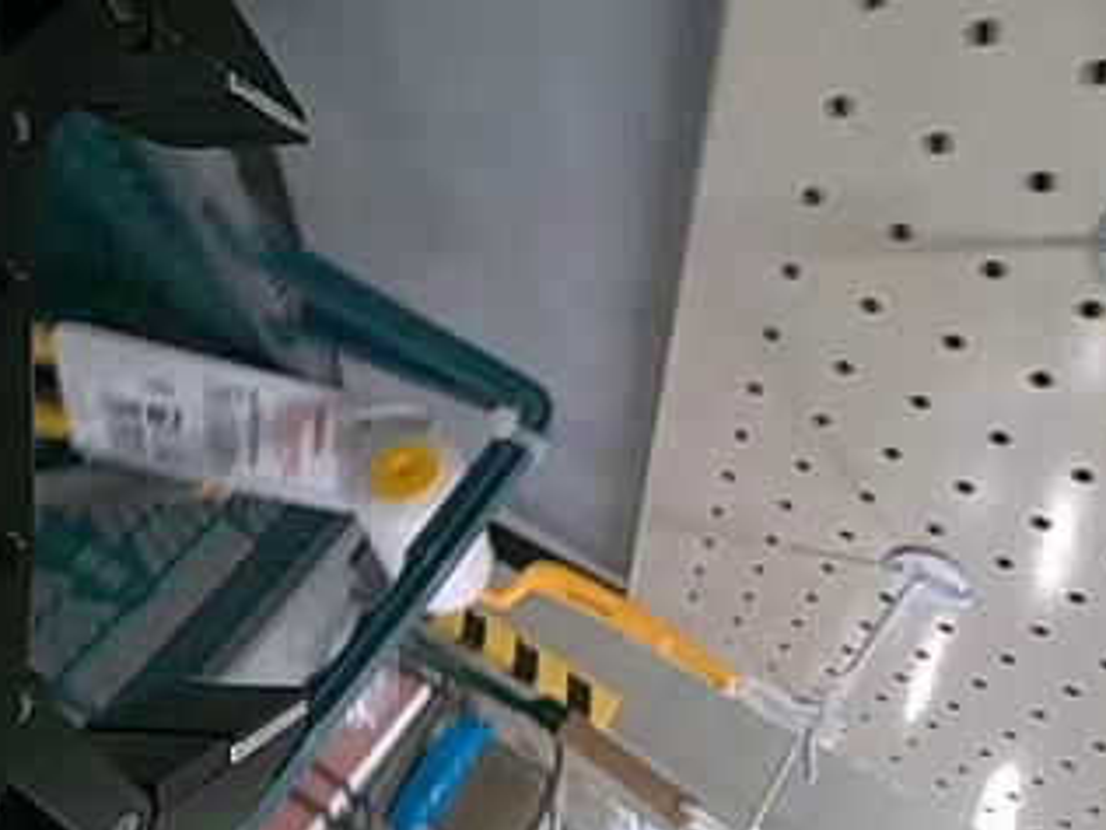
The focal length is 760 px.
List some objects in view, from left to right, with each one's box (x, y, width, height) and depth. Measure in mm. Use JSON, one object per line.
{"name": "white labeled package", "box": [52, 326, 302, 185], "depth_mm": 301}
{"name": "yellow handled tool", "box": [483, 560, 255, 137], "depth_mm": 311}

